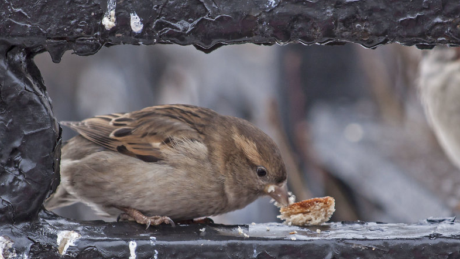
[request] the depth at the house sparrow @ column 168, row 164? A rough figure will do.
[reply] roughly 443 millimeters
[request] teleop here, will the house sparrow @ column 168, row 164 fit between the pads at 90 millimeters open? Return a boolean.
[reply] true
